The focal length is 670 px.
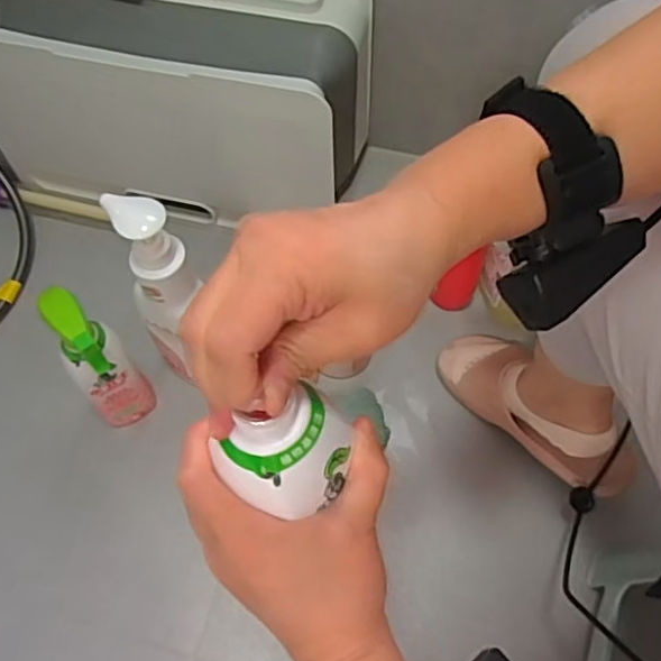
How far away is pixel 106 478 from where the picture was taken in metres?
0.783

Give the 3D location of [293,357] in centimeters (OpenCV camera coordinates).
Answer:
(-1.4, 1.0, 25.6)

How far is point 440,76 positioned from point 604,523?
593 millimetres

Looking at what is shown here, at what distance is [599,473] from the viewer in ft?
2.270

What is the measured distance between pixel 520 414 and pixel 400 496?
6.41 inches

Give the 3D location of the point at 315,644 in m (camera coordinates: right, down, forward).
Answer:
(-0.006, 0.135, 0.292)

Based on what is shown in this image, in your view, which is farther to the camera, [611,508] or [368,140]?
[368,140]

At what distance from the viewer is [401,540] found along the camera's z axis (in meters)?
0.744

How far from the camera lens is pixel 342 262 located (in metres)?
0.240

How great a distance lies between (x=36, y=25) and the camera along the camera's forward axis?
816mm

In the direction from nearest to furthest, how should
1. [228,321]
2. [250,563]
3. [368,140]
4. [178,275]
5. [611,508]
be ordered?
[228,321] → [250,563] → [178,275] → [611,508] → [368,140]

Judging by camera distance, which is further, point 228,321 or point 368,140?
point 368,140

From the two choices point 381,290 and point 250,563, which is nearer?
point 381,290

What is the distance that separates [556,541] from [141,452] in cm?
48.0

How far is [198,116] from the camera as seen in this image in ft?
2.537

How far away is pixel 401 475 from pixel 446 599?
13.9 cm

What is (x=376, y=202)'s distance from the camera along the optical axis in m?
0.263

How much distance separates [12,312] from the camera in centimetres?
88.3

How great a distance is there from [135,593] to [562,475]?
0.475 meters

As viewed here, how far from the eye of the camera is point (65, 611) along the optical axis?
71.9 cm

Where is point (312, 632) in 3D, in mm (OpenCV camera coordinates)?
(-8, 130, 293)

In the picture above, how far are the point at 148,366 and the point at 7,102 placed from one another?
37.8cm

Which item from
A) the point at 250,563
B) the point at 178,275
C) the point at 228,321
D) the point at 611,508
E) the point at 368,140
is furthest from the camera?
the point at 368,140
